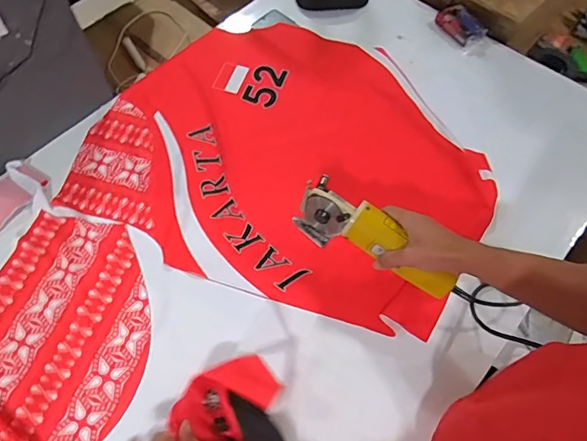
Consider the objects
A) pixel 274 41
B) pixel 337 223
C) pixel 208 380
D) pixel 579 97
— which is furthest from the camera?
pixel 274 41

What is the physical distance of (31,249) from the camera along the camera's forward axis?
2.312 ft

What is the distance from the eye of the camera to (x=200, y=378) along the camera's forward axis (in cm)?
57.6

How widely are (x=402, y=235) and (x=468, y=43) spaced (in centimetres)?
50.5

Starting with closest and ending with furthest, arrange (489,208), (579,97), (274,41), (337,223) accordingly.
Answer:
(337,223), (489,208), (579,97), (274,41)

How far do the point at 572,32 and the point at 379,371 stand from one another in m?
0.900

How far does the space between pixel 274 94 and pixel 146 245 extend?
0.377 m

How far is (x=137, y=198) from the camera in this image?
757mm

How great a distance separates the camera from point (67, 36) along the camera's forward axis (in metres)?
0.746

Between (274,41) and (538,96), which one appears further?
(274,41)

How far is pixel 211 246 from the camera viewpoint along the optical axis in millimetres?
713

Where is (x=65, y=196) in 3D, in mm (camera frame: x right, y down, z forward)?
(-381, -40, 750)

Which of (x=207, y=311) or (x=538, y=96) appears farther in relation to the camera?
(x=538, y=96)

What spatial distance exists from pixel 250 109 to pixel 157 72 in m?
0.227

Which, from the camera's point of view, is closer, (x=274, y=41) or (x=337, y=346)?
(x=337, y=346)

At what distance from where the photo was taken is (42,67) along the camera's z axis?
2.442 feet

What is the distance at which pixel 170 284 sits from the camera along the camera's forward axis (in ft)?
2.246

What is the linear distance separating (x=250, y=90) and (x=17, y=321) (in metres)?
0.555

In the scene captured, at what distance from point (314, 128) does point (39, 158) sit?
488 mm

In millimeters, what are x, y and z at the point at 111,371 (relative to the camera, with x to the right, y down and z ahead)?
(-252, 209, 624)

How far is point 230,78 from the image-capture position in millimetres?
879

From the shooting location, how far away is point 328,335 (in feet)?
2.136

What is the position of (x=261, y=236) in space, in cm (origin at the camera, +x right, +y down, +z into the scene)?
(-5.1, 2.5, 72.9)
